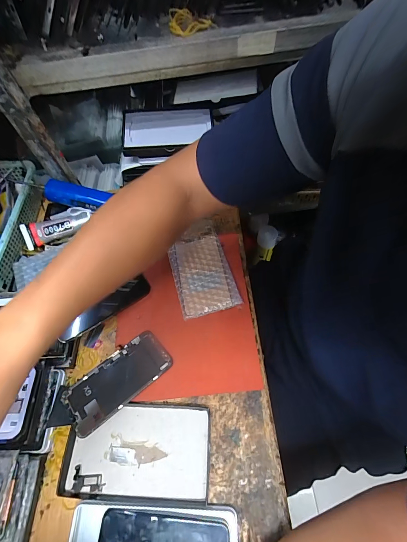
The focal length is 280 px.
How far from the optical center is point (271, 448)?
1.095 ft

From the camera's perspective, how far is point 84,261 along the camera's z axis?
256 millimetres

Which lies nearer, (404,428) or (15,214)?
(404,428)

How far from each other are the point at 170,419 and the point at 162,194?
0.281 m

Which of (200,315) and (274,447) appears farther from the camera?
(200,315)

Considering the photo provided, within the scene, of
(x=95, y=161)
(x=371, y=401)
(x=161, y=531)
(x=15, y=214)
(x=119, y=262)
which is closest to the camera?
(x=119, y=262)

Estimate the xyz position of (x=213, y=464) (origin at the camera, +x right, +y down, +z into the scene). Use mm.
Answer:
(12, 232, 331)

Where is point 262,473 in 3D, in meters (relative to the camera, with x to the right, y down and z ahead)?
(0.069, 0.236, 0.322)

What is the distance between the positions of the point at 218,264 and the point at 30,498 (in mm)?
375

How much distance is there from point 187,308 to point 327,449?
0.343 meters

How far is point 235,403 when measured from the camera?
36.0 cm

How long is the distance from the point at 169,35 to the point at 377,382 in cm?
50.1

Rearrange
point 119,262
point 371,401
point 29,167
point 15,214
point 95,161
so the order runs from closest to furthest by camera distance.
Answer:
point 119,262 < point 371,401 < point 15,214 < point 29,167 < point 95,161

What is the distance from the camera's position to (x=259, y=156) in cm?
29.5

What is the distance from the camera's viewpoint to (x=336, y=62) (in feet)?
0.667

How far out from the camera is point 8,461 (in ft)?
1.005

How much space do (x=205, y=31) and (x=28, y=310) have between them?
0.384 m

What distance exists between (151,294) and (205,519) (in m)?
0.283

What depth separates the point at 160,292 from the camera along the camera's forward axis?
43.7cm

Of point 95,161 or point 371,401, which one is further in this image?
point 95,161

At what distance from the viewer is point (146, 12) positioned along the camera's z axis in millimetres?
362

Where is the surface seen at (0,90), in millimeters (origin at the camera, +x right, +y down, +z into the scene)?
(-263, -234, 357)

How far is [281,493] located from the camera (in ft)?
1.026
